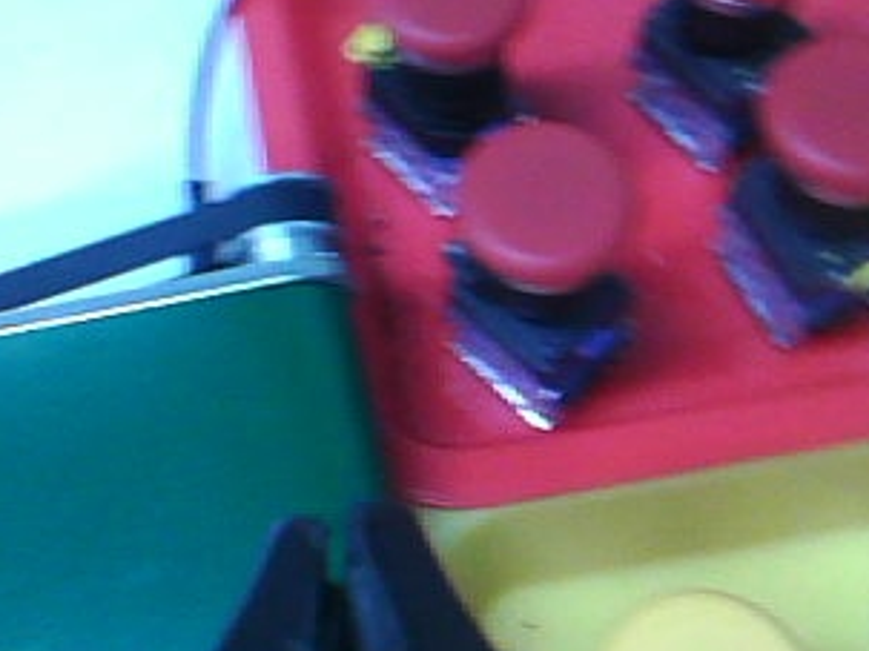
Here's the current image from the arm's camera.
1. If the yellow tray located at x=813, y=537 were shoved to the right across the picture, would it head toward the middle or the edge?
(1) the middle
(2) the edge
2
2. To push the yellow tray located at x=813, y=537 aside, should the gripper travel along the right or left part of the frame?
(1) left
(2) right
2
